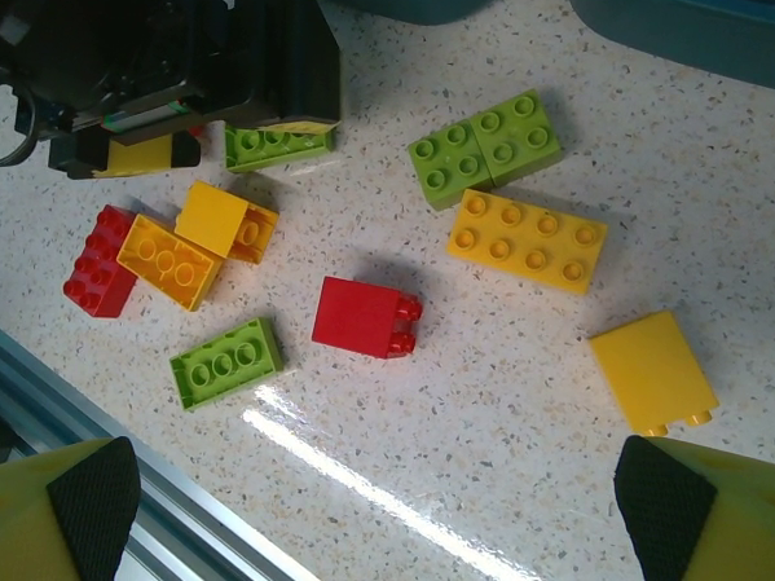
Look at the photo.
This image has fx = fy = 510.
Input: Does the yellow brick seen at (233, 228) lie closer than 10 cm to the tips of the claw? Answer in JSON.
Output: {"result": false}
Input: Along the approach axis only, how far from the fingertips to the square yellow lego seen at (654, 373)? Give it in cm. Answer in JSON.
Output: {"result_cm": 8.6}
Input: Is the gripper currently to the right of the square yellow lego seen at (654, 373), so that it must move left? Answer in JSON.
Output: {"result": false}
